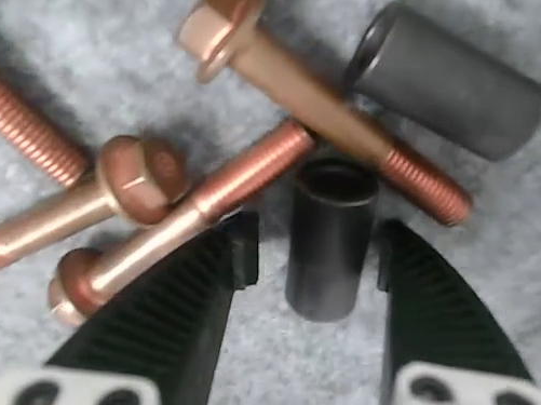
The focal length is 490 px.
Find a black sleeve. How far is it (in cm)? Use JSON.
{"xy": [330, 237], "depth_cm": 10.1}
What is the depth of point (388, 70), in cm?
8.7
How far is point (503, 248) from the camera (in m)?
0.123
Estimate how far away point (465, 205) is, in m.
0.109
